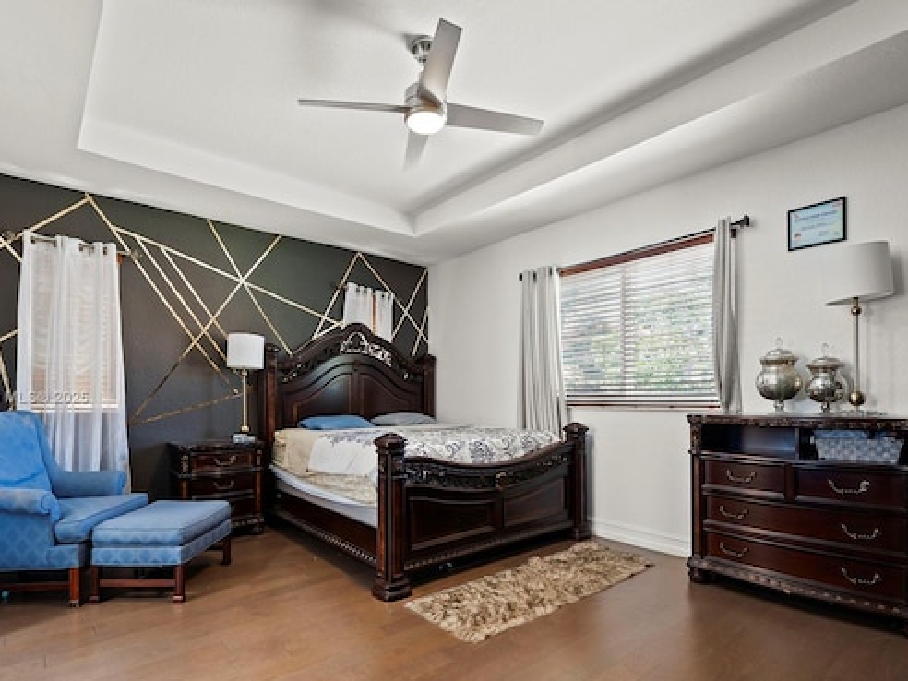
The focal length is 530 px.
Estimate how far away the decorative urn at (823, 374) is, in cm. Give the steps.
Edge pixels: (825, 344), (825, 413)
Real span ≈ 38.8 cm
Span in the image = 413 − 344 = 69 px
Distance = focal length × real span / span in the image = 530 × 38.8 / 69 = 298.0 cm
